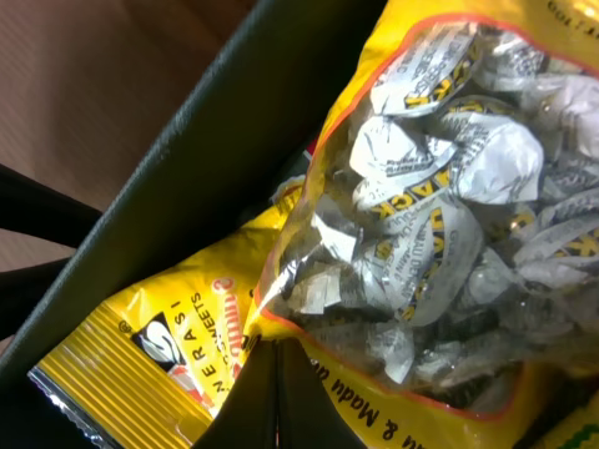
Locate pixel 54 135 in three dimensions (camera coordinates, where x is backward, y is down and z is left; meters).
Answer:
(-0.178, -0.041, 0.113)

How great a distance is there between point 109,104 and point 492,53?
5.88 inches

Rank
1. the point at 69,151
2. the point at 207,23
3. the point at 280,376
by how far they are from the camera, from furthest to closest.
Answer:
the point at 69,151
the point at 207,23
the point at 280,376

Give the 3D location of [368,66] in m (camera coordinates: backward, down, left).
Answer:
(-0.083, -0.032, -0.014)

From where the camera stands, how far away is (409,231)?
0.272ft

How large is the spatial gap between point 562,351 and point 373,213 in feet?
0.156

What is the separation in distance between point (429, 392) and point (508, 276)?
0.031 meters

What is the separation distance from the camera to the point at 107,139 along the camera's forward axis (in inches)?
6.66

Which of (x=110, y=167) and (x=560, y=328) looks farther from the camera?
(x=110, y=167)

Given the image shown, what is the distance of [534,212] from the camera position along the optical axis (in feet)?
0.261

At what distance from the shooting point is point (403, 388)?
9.2 cm

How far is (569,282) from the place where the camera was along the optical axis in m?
0.081

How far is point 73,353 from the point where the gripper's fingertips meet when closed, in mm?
60

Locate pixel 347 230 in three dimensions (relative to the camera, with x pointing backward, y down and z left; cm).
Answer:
(-8.7, 0.1, -1.0)

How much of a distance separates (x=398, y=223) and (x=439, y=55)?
3.3cm

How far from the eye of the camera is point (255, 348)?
86mm

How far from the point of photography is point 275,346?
87 millimetres

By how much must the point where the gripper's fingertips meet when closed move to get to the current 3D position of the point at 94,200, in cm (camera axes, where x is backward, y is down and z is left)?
(-8.0, -4.5, 8.5)

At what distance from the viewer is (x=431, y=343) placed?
8.9 cm

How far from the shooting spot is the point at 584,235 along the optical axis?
0.079 m

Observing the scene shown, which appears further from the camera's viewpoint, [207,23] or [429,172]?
[207,23]

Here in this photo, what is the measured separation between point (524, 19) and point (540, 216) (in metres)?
0.036

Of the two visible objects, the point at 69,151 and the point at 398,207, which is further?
the point at 69,151

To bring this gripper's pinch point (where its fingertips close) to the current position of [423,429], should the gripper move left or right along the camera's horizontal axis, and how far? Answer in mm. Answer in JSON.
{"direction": "right", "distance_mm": 35}

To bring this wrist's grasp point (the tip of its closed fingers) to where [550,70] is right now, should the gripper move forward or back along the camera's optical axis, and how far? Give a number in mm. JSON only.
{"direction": "back", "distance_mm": 18}

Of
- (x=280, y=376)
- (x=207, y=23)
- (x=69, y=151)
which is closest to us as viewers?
(x=280, y=376)
